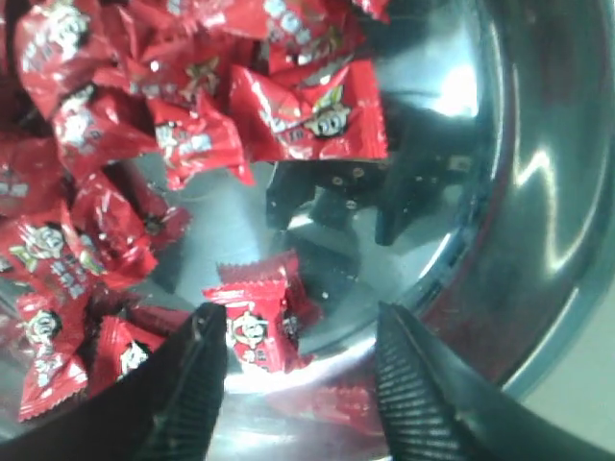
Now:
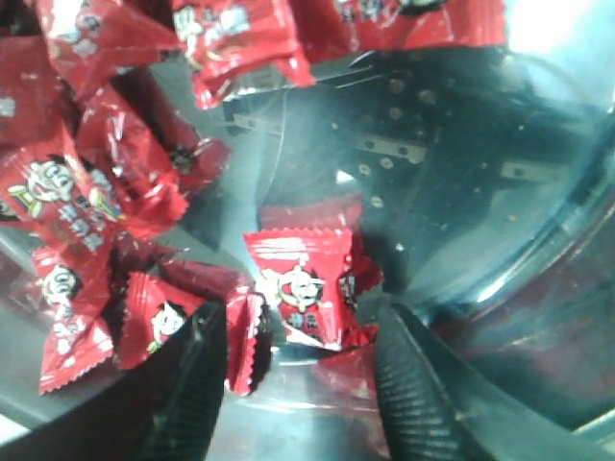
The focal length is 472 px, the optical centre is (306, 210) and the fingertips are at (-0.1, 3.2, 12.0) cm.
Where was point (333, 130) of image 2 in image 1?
[273, 207]
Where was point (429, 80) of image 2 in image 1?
[339, 169]
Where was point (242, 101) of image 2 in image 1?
[204, 186]
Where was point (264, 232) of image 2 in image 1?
[219, 287]
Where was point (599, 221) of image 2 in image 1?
[462, 277]
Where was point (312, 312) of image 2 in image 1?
[261, 348]
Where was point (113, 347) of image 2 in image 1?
[87, 379]
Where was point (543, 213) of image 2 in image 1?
[426, 271]
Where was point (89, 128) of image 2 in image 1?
[82, 203]
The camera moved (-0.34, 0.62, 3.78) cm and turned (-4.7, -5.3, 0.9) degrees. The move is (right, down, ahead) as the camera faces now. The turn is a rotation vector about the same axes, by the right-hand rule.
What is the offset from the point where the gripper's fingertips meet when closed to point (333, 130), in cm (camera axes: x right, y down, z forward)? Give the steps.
In image 1: (273, 207)
Lens distortion: small
Corrected for the turn = (273, 207) rotated by (4.7, 5.3, -0.9) degrees = (316, 168)
Disparity in y = 168 - 130 = 38 px
Pixels from centre = 168 - 210 = -42 px
Depth = (focal length * move down - pixels from centre * move ahead) / disparity = (472 * 0.62 - (-42) * 3.78) / 38 = (292.64 - (-158.76)) / 38 = 451.4 / 38 = 11.9 cm
Right of the camera = (x - centre x) * depth / focal length = (333 - 306) * 11.9 / 472 = 0.7 cm
Down from the camera = (y - centre y) * depth / focal length = (130 - 210) * 11.9 / 472 = -2.0 cm
From the fingertips = (right, down, depth) - fingertips = (0.7, -2.0, 11.9) - (-0.1, 3.2, 12.0) = (0.8, -5.2, -0.1) cm
Would closing now pinch that exact spot? no
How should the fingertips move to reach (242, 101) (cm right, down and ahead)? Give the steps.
In image 1: (204, 186)
Lens distortion: small
Corrected for the turn = (204, 186) rotated by (4.7, 5.3, -0.9) degrees = (248, 149)
Disparity in y = 149 - 101 = 48 px
Pixels from centre = 149 - 210 = -61 px
Depth = (focal length * move down - pixels from centre * move ahead) / disparity = (472 * 0.62 - (-61) * 3.78) / 48 = (292.64 - (-230.58)) / 48 = 523.22 / 48 = 10.9 cm
Right of the camera = (x - centre x) * depth / focal length = (242 - 306) * 10.9 / 472 = -1.5 cm
Down from the camera = (y - centre y) * depth / focal length = (101 - 210) * 10.9 / 472 = -2.5 cm
From the fingertips = (right, down, depth) - fingertips = (-1.5, -2.5, 10.9) - (-0.1, 3.2, 12.0) = (-1.4, -5.7, -1.1) cm
Would closing now pinch that exact spot? no
